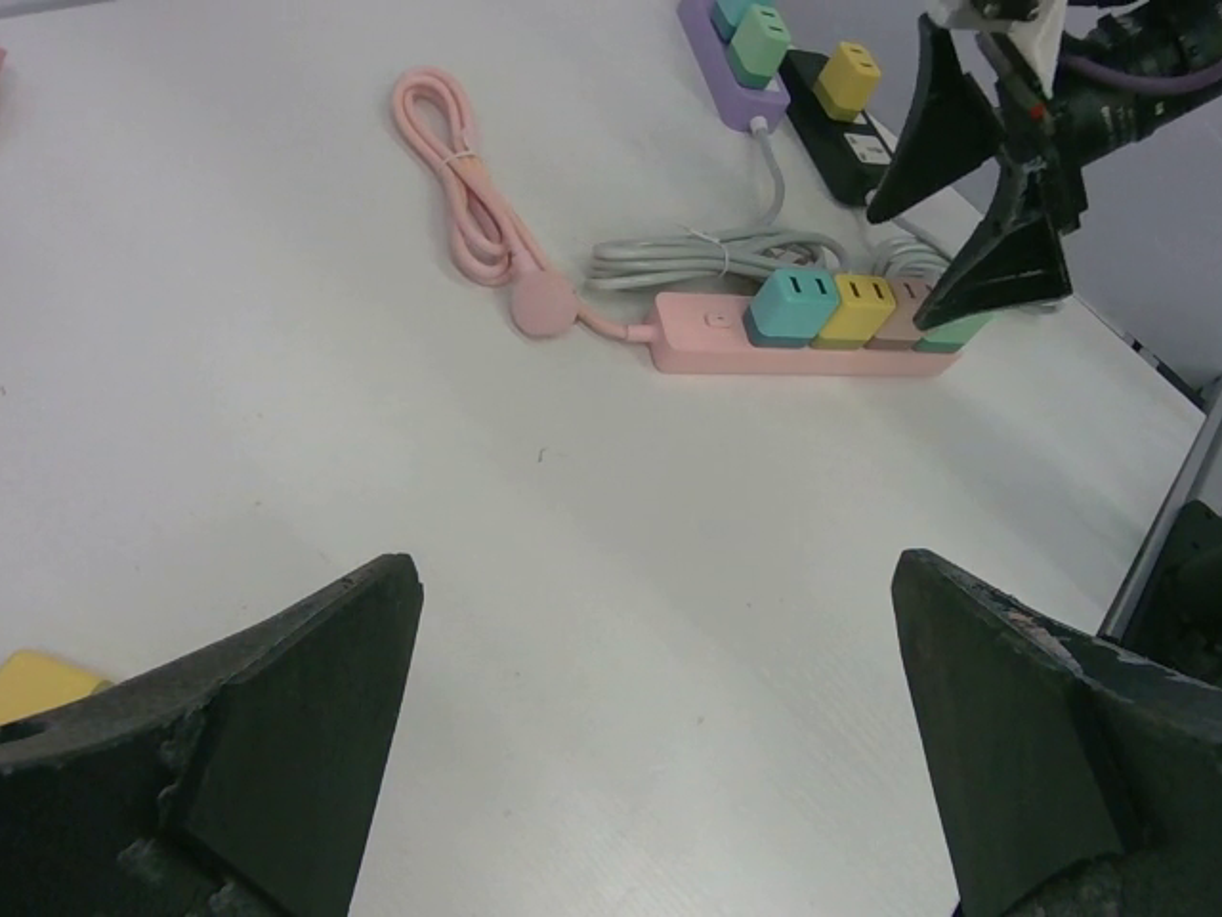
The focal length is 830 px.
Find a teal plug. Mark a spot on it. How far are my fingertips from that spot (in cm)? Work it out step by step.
Where the fingertips would meet: pixel (655, 564), depth ≈ 14.9 cm
Teal plug: pixel (791, 310), depth ≈ 47.9 cm
Forward = object depth − fingertip depth = 47.9 − 14.9 = 33.0 cm
Right of the fingertips ≈ 7.5 cm
Down from the fingertips ≈ -10.6 cm
Distance = √(forward² + right² + down²) = √(33.0² + 7.5² + (-10.6)²) = 35.5 cm
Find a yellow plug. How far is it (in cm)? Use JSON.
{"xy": [852, 75], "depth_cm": 63.4}
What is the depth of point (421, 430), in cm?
42.5
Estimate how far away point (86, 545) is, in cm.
34.2
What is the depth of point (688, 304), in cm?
50.1
